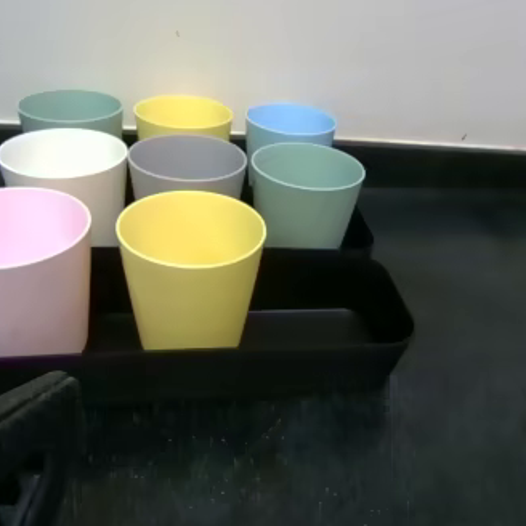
Does the mint cup @ <321, 196> have a width larger than 100 mm?
(A) Yes
(B) No
(B) No
Tell me how wide the yellow cup @ <190, 231> is.
(A) 60 mm
(B) 30 mm
(A) 60 mm
How far are the tray @ <329, 326> and the yellow cup @ <190, 231> from each other?
(A) 113 mm
(B) 162 mm
(A) 113 mm
which one is more distant the tray @ <329, 326> or the yellow cup @ <190, 231>
(A) the yellow cup
(B) the tray
(B) the tray
Which has the larger distance to the camera, the pink cup @ <0, 239> or the mint cup @ <321, 196>?
(A) the pink cup
(B) the mint cup
(B) the mint cup
